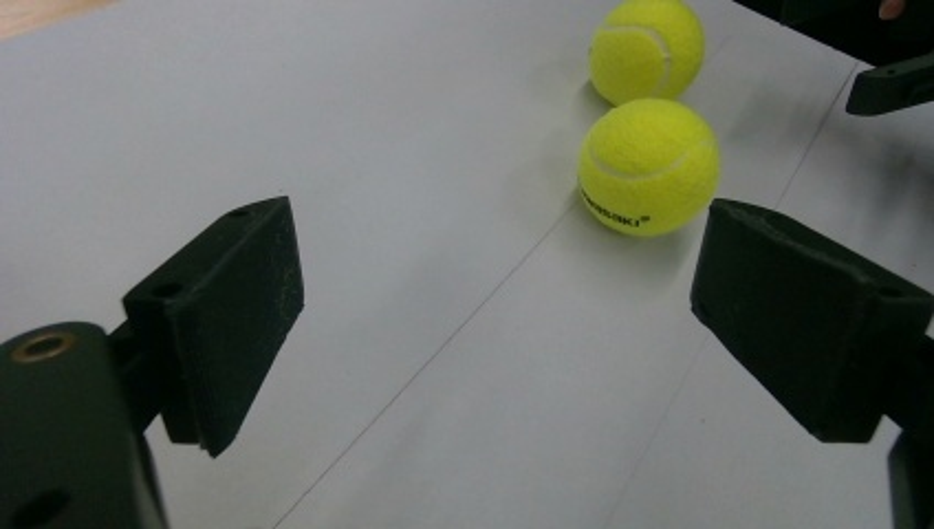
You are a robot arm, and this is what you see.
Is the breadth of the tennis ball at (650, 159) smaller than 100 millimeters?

yep

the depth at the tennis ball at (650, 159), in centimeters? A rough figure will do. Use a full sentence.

The z-distance from the camera to the tennis ball at (650, 159) is 21 centimeters.

